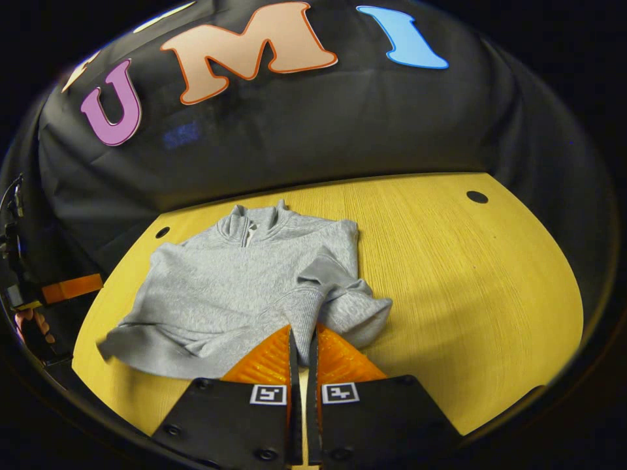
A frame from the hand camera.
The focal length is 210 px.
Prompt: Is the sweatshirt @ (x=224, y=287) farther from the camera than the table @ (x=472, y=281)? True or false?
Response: true

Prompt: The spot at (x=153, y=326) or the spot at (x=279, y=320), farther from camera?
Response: the spot at (x=153, y=326)

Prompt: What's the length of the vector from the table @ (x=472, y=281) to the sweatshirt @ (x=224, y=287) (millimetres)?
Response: 360 millimeters

